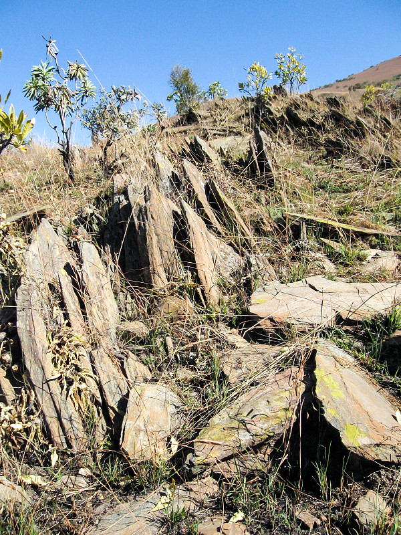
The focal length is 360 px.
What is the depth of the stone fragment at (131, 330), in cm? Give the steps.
Edges: (118, 325), (149, 331)
Actual size ≈ 25.7 cm
Size in pixels = √((149 − 118)² + (331 − 325)²) = 32 px
Depth = focal length × actual size / size in pixels = 360 × 25.7 / 32 = 289.1 cm
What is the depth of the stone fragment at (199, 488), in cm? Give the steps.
Edges: (191, 496), (216, 483)
Actual size ≈ 15.8 cm
Size in pixels = √((216 − 191)² + (496 − 483)²) = 28 px
Depth = focal length × actual size / size in pixels = 360 × 15.8 / 28 = 203.1 cm
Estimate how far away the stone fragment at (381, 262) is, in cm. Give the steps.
Edges: (362, 263), (397, 265)
Actual size ≈ 34.7 cm
Size in pixels = √((397 − 362)² + (265 − 263)²) = 35 px
Depth = focal length × actual size / size in pixels = 360 × 34.7 / 35 = 356.9 cm
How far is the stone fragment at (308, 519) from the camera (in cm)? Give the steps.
Edges: (295, 513), (318, 526)
Actual size ≈ 13.6 cm
Size in pixels = √((318 − 295)² + (526 − 513)²) = 26 px
Depth = focal length × actual size / size in pixels = 360 × 13.6 / 26 = 188.3 cm
